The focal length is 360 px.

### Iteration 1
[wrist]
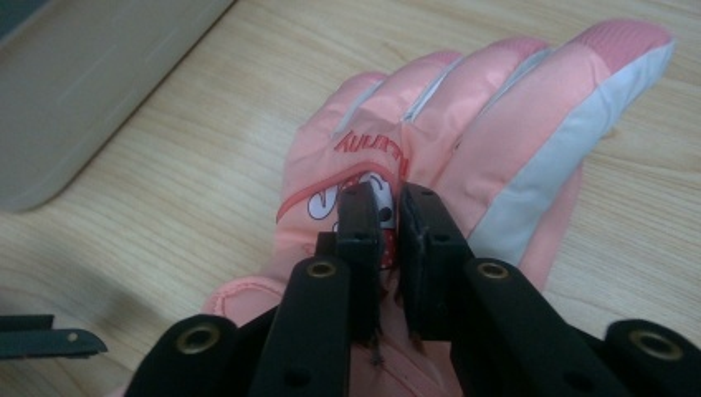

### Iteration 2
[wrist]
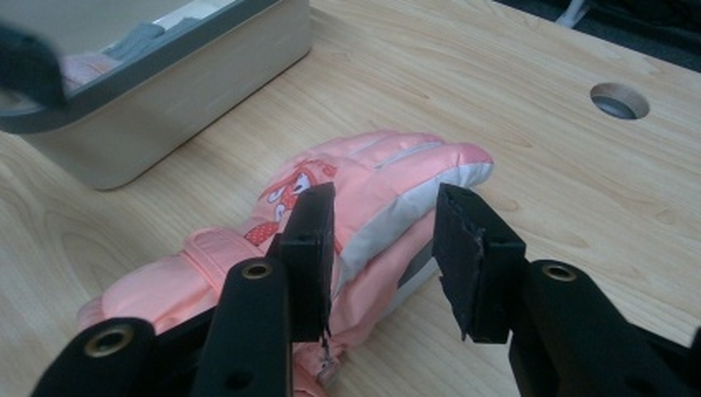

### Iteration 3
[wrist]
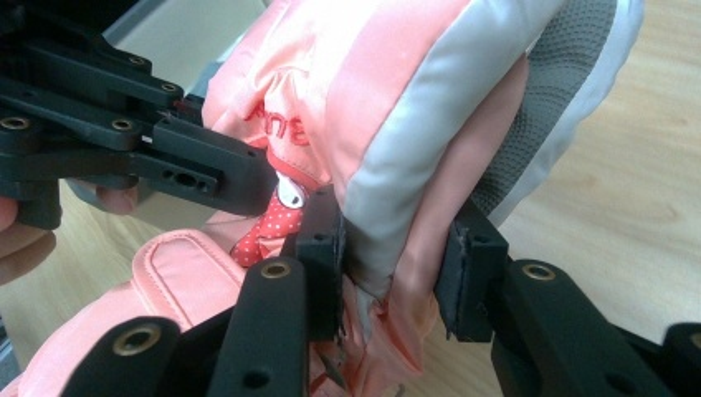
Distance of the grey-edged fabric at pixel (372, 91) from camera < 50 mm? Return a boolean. false
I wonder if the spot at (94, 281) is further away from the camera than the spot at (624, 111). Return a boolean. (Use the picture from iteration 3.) true
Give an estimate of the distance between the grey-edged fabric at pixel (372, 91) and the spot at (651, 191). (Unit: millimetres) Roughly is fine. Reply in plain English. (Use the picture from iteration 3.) About 213 mm.
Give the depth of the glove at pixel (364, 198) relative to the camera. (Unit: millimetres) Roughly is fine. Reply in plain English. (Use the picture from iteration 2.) About 167 mm from the camera.
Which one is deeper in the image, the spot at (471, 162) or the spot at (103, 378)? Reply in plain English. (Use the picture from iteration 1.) The spot at (103, 378), it's more distant.
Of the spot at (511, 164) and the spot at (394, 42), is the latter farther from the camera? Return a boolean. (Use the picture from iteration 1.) true
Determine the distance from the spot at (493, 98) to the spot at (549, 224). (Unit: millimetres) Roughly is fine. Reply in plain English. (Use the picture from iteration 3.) Looks like 171 mm.
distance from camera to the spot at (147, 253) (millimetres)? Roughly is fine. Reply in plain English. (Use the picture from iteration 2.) Maybe 249 mm.
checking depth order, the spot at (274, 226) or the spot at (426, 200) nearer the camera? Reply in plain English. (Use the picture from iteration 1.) The spot at (426, 200).
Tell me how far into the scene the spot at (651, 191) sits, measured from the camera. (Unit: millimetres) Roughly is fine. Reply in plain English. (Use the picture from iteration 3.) It's roughly 202 mm from the lens.
